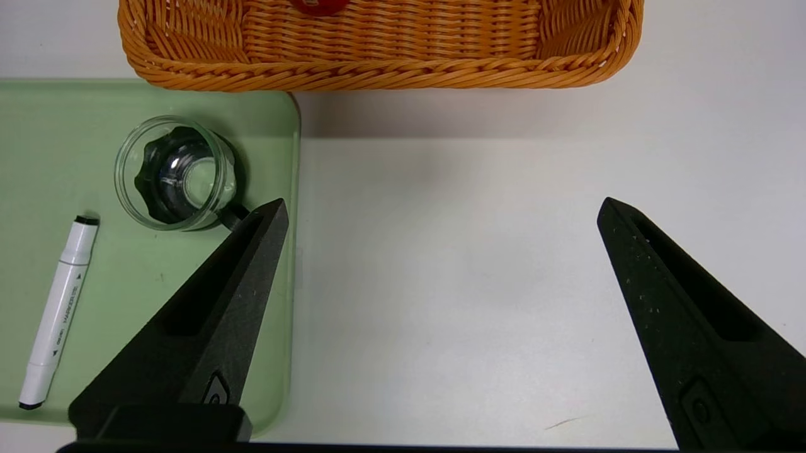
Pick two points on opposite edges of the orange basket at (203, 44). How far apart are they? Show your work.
Real size ≈ 28.9 cm
Edge pixels: (123, 45), (636, 45)
Size in the image = 636 - 123 = 513 px
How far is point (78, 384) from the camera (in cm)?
31.6
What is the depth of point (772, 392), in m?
0.067
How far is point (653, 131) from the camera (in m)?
0.309
